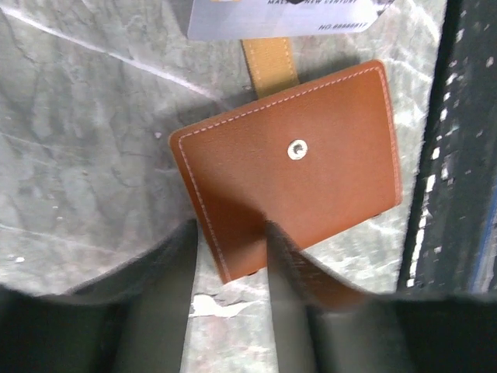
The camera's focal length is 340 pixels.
- What advance is still needed to bring the fingertips level with the brown card holder at (320, 192)? Use cm.
- 1.7 cm
- Is the brown card holder at (320, 192) sitting left or right of the fingertips?
- right
